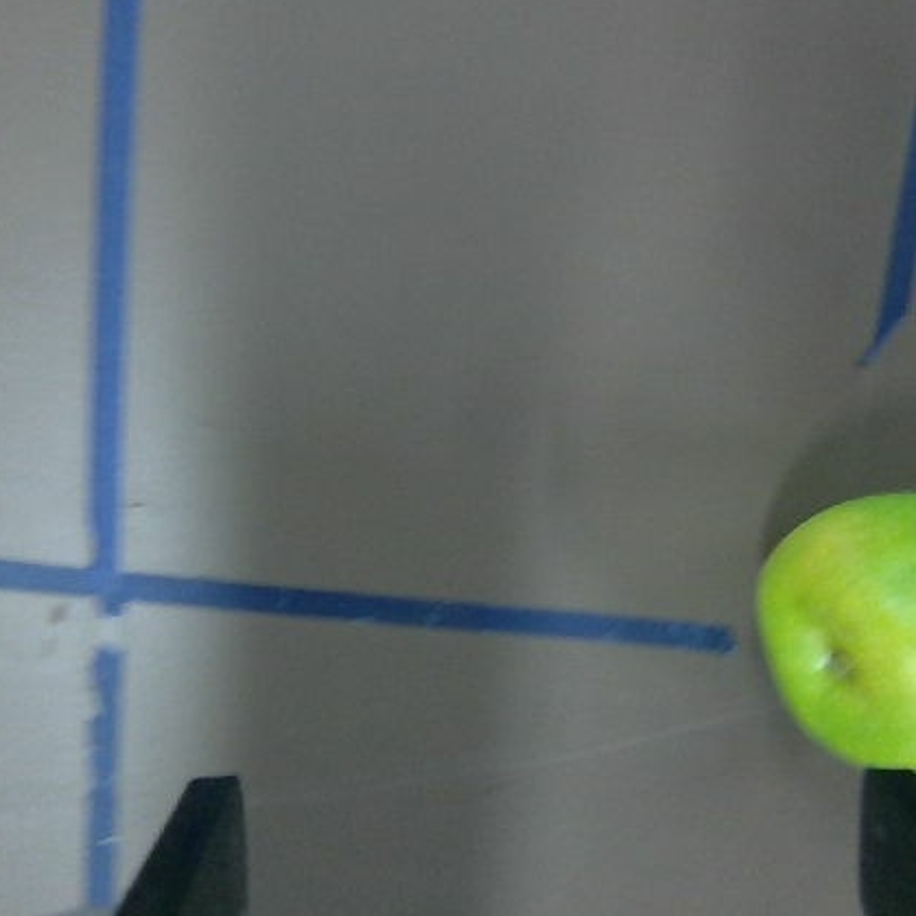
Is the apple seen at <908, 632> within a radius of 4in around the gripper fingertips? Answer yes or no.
No.
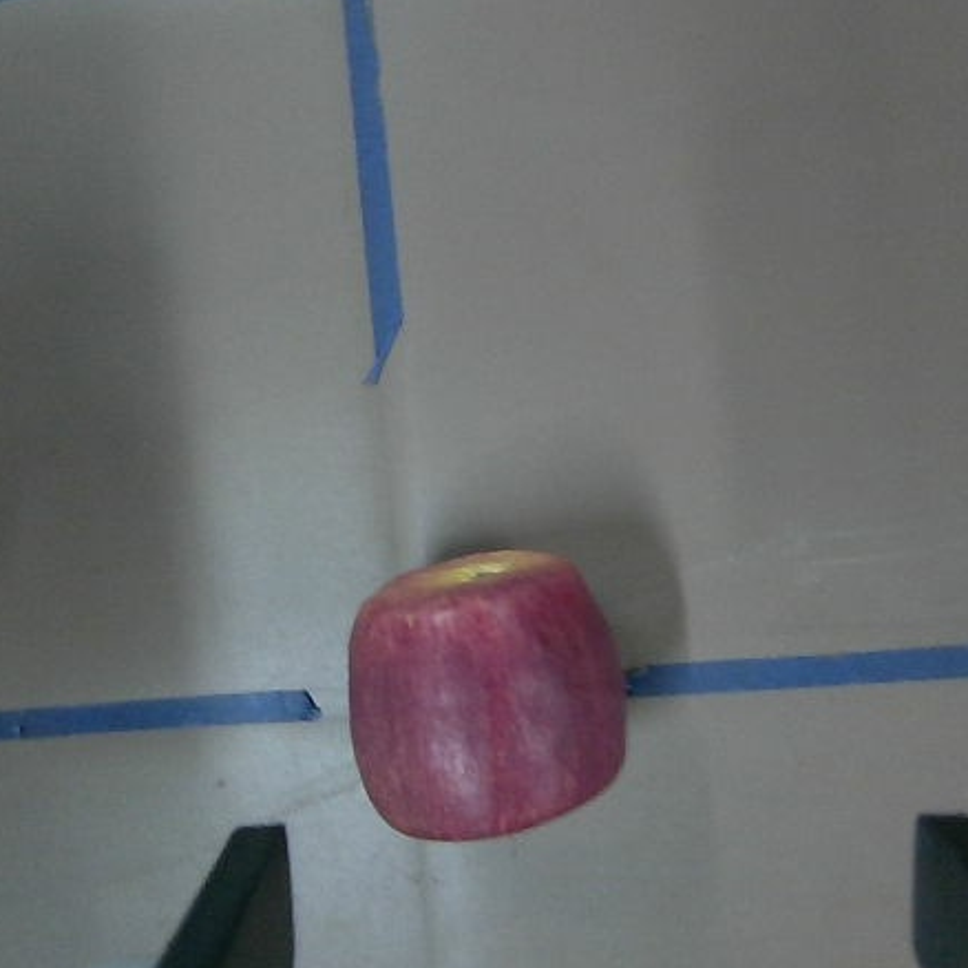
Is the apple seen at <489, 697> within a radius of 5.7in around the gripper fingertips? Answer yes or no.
Yes.
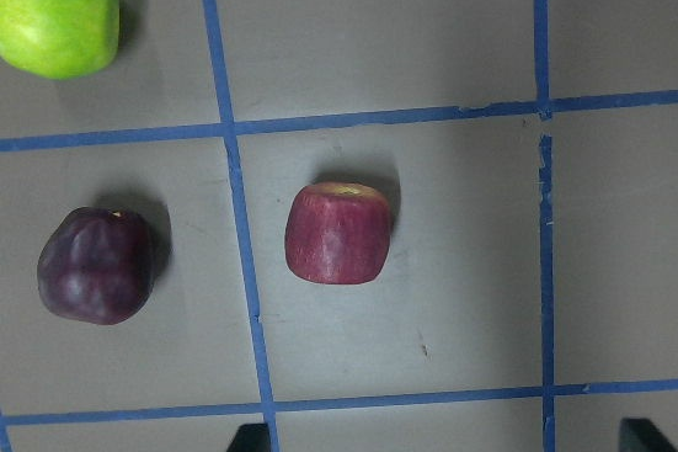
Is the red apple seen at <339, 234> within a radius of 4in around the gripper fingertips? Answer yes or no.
No.
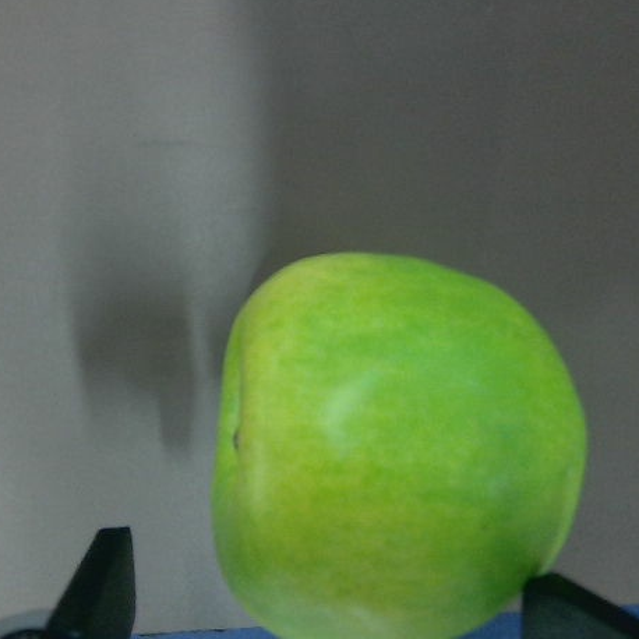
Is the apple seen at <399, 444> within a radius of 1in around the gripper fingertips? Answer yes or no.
No.
